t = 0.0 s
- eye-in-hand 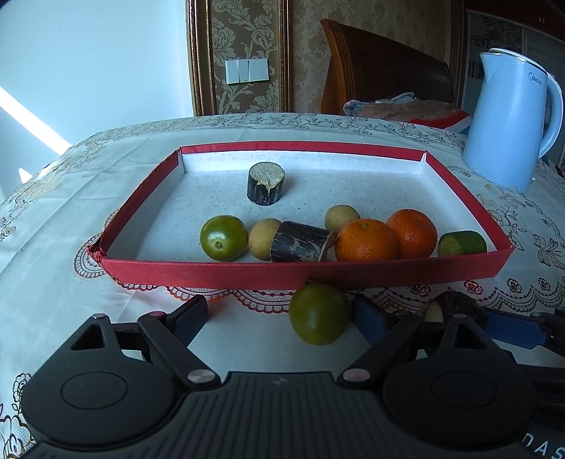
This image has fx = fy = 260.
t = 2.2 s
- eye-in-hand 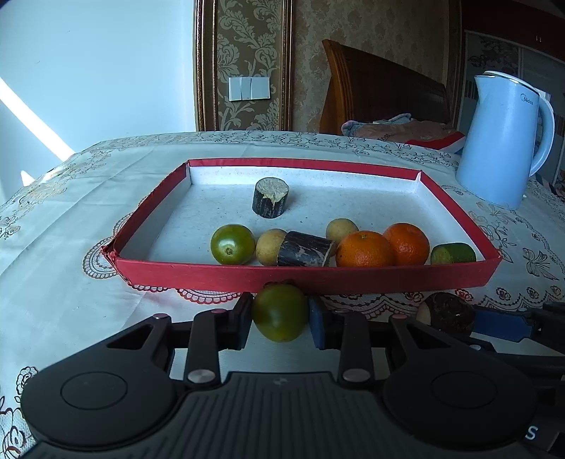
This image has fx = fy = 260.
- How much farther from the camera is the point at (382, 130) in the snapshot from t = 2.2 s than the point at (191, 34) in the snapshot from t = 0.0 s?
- 0.453 meters
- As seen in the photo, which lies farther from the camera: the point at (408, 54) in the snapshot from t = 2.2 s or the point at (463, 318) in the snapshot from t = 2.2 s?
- The point at (408, 54) in the snapshot from t = 2.2 s
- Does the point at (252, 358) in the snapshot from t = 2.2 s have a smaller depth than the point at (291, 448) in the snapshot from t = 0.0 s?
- No
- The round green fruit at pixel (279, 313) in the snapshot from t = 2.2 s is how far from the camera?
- 0.134 meters
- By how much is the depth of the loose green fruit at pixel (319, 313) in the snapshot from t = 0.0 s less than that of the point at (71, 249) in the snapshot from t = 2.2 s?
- 0.084 meters
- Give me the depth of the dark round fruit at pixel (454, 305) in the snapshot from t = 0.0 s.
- 0.127 meters
